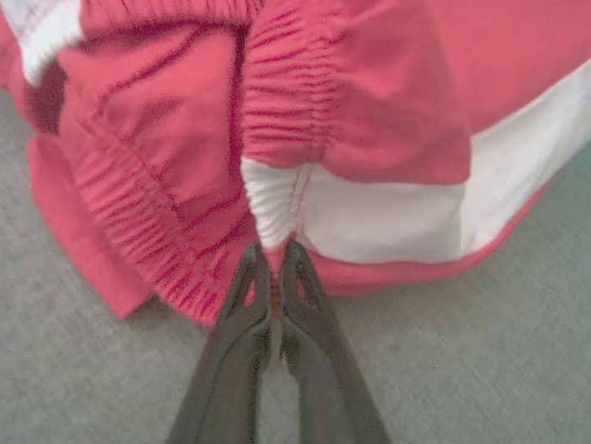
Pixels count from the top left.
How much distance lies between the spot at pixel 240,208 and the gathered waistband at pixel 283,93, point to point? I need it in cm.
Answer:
3.2 centimetres.
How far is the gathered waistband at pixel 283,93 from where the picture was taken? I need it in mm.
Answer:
93 millimetres.
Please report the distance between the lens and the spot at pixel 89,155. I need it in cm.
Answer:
9.5 centimetres.
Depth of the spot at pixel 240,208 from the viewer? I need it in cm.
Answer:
10.8 centimetres.
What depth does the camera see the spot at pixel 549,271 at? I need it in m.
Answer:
0.190 metres.
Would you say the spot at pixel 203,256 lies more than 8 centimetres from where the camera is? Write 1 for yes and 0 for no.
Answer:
1
